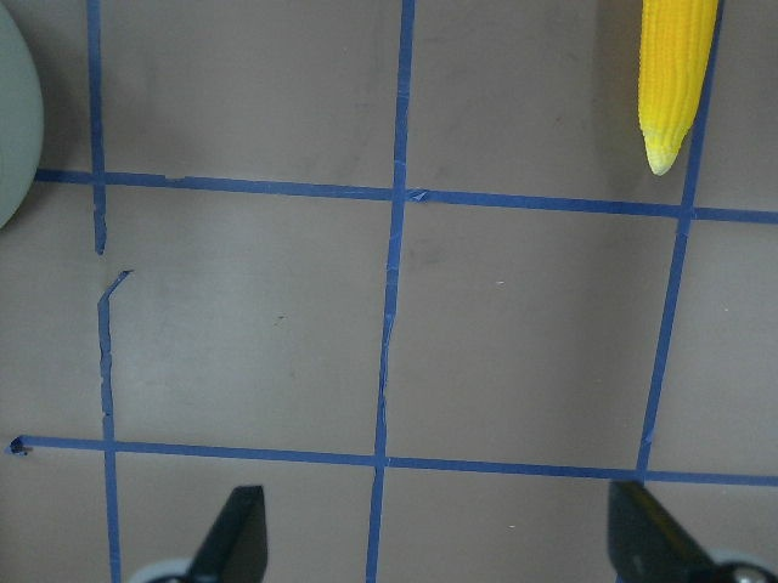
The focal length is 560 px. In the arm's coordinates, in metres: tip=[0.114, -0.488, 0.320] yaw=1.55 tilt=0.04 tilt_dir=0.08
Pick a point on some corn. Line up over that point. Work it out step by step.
Corn: pixel (676, 35)
Going straight down, the gripper lands at: (407, 307)
Offset right in the image ~ 0.188 m
Offset up in the image ~ 0.196 m
Image right, in the arm's axes = (cos(yaw), sin(yaw)) = (cos(1.55), sin(1.55)) = (0.021, 1.000)
Image up, in the arm's axes = (-sin(yaw), cos(yaw)) = (-1.000, 0.021)
Move = offset right * image right + offset up * image up = 0.188 * (0.021, 1.000) + 0.196 * (-1.000, 0.021) = (-0.192, 0.192) m
Target = tip + move = (0.114, -0.488) + (-0.192, 0.192) = (-0.078, -0.296) m
Distance to move = sqrt((-0.192)**2 + 0.192**2) = 0.272 m
Lined up to begin with (within 0.02 m)? 0.272 >= 0.02, so no
